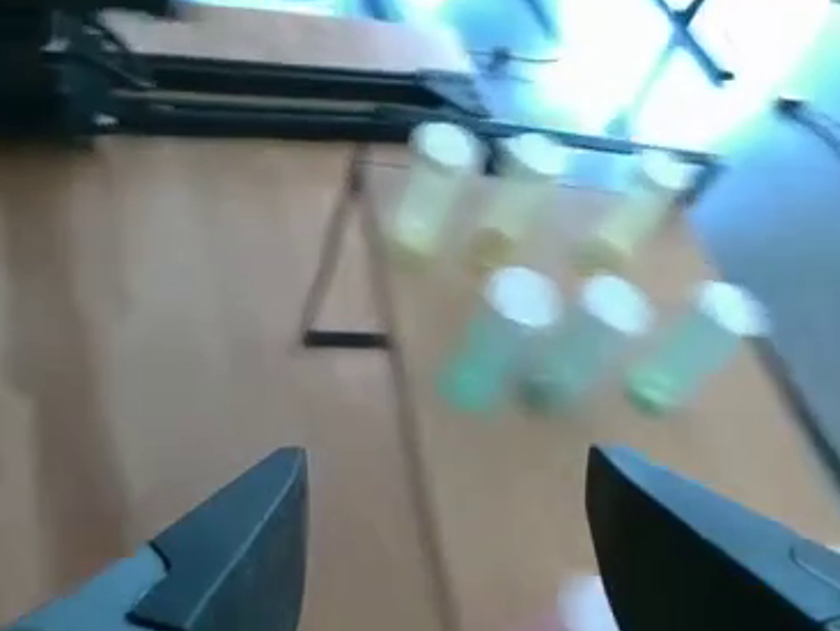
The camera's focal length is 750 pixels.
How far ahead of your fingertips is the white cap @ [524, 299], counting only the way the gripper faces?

~17.2cm

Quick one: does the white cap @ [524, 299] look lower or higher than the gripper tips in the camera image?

higher

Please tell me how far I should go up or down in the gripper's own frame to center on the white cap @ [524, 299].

2.5cm down

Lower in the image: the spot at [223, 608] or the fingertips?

the spot at [223, 608]

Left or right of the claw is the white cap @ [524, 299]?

right

